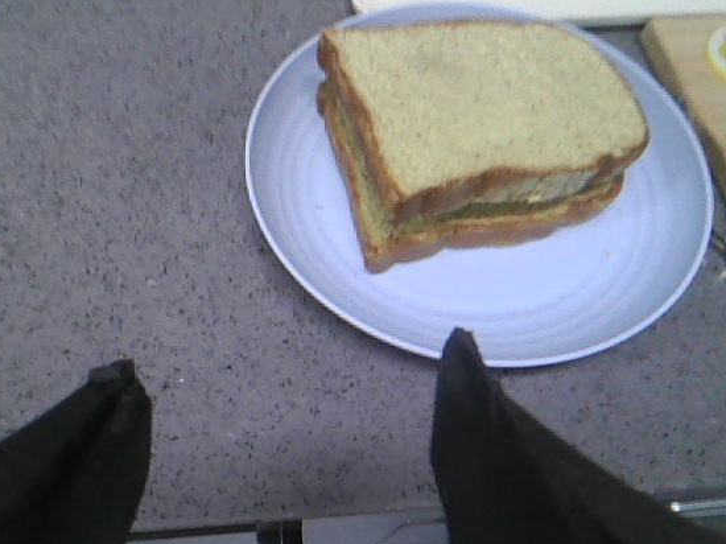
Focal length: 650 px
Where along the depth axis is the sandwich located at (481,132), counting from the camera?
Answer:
28.4 cm
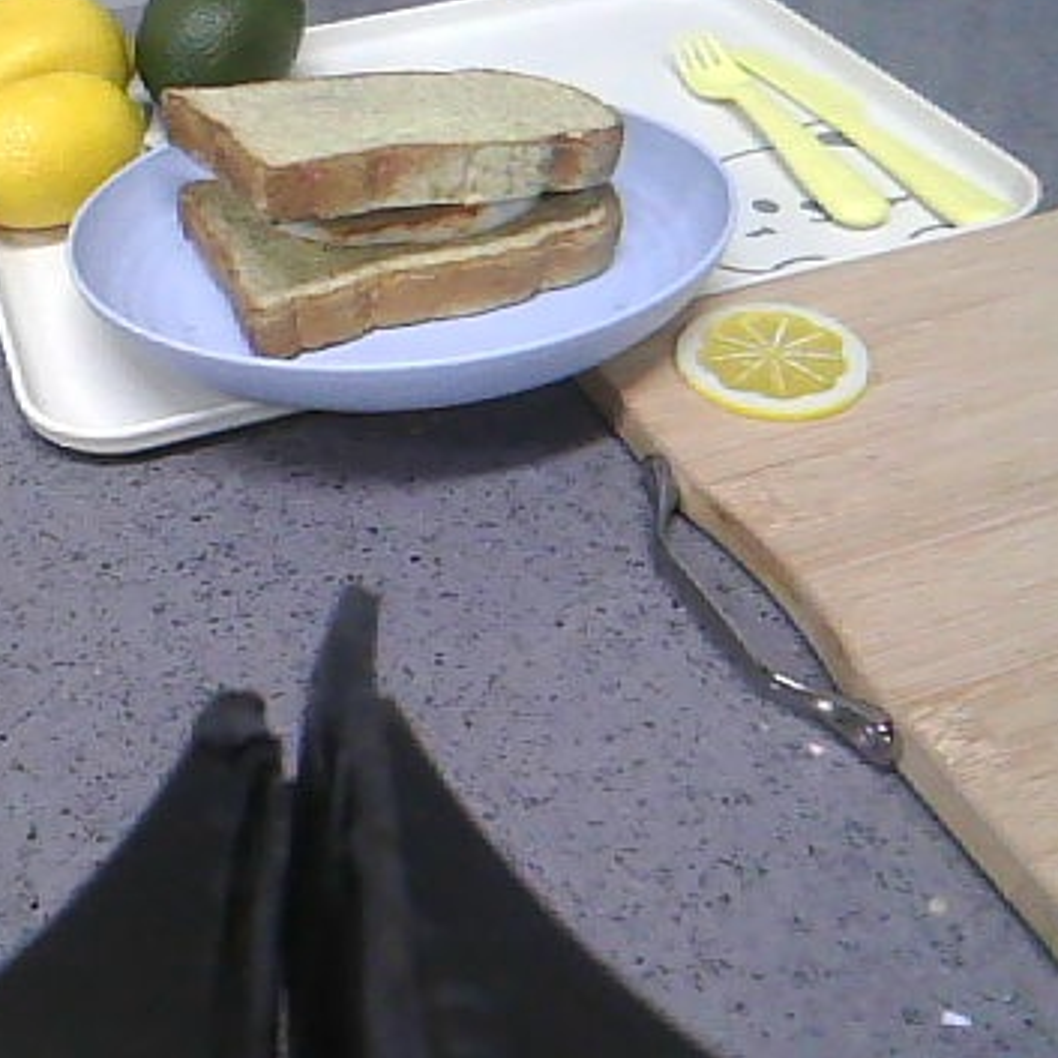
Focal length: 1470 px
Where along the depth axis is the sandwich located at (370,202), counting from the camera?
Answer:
44.9 cm
